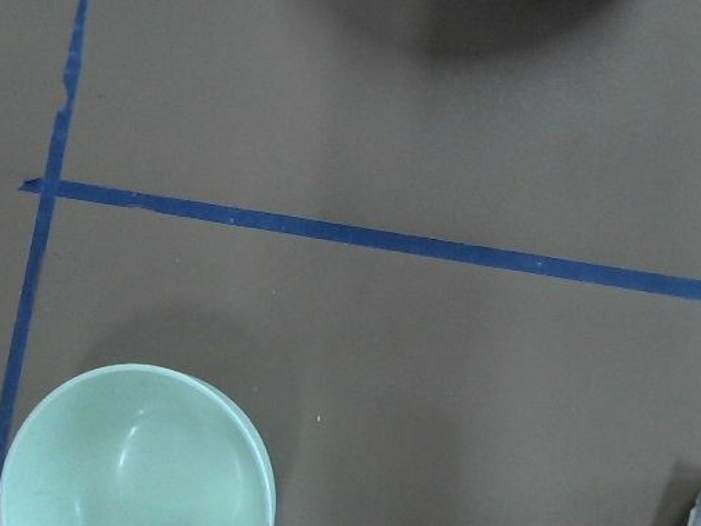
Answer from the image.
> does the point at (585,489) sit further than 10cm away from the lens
Yes.
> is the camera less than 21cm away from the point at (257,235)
No.
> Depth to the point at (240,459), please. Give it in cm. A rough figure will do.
The point at (240,459) sits about 35cm away.
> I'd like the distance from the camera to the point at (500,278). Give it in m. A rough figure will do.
Maybe 0.33m.
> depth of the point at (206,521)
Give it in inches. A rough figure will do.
14in or so.
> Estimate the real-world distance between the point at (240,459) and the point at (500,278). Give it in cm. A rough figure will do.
My estimate is 17cm.
